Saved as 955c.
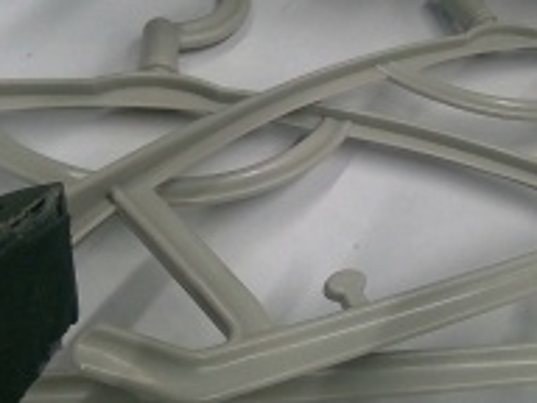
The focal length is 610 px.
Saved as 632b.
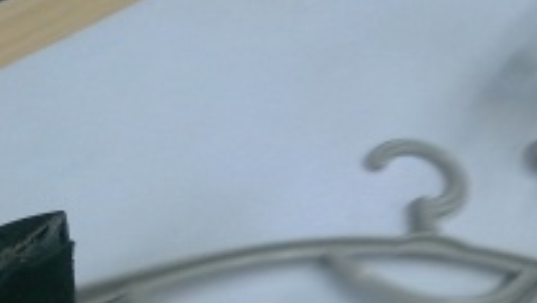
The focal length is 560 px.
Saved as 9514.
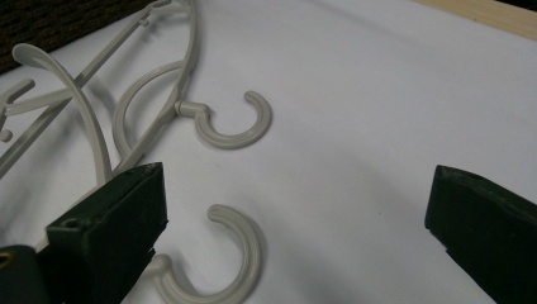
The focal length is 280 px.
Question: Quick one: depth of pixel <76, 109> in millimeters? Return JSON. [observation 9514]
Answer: {"result_mm": 267}

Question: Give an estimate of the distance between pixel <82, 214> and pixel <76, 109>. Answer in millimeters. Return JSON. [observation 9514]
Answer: {"result_mm": 260}

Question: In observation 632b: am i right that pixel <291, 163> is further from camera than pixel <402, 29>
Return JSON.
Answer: {"result": false}

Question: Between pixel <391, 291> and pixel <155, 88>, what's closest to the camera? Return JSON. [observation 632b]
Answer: {"result": "pixel <391, 291>"}

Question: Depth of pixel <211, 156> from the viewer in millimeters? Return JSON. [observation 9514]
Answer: {"result_mm": 218}

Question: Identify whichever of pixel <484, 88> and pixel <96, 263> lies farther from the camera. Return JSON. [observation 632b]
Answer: {"result": "pixel <484, 88>"}

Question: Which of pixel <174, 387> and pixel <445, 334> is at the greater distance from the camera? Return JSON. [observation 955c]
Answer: {"result": "pixel <445, 334>"}

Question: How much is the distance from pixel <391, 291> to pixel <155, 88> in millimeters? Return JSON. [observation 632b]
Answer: {"result_mm": 213}

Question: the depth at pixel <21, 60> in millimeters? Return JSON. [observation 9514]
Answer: {"result_mm": 287}

